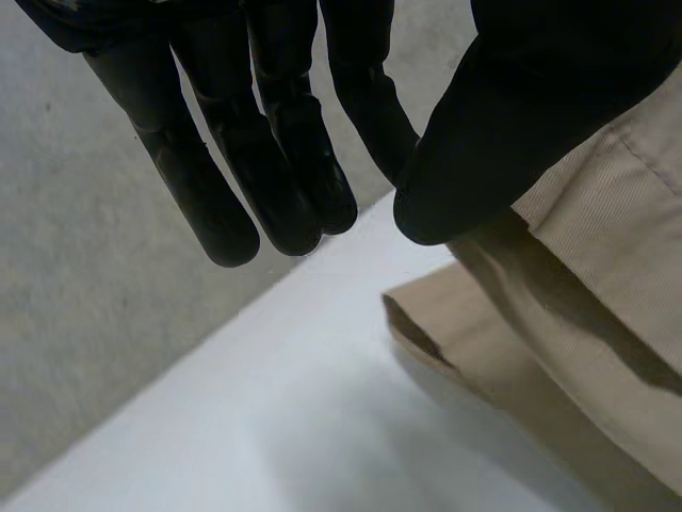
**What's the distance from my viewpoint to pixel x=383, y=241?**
53.0 cm

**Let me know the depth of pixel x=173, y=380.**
50.1 cm

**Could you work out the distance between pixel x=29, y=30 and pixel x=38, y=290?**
27.8 cm

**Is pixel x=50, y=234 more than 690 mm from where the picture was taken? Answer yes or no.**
No

